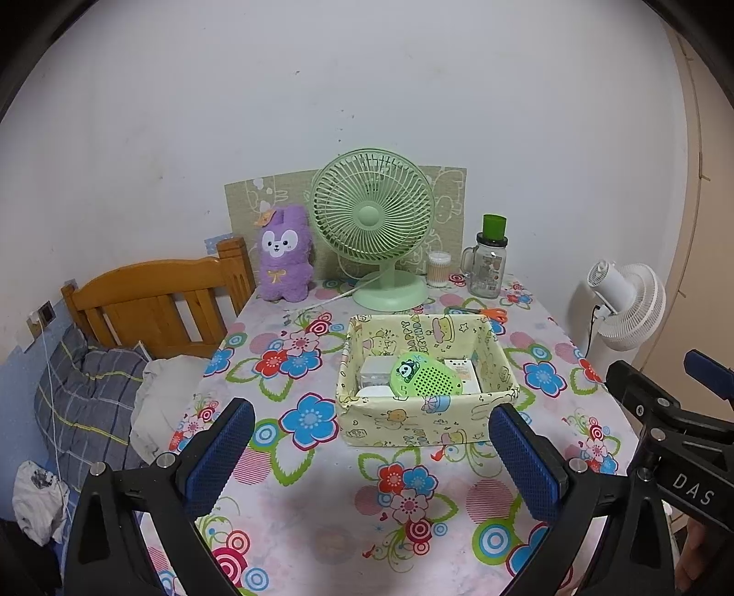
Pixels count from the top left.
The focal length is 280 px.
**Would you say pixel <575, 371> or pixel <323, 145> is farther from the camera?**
Pixel <323, 145>

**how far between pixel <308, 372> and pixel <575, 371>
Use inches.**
18.4 inches

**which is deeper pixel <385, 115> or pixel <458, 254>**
Pixel <458, 254>

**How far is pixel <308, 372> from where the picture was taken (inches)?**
17.7 inches

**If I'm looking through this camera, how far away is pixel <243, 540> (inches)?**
8.6 inches

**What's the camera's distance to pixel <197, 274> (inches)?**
26.3 inches

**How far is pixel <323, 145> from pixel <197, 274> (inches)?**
18.7 inches

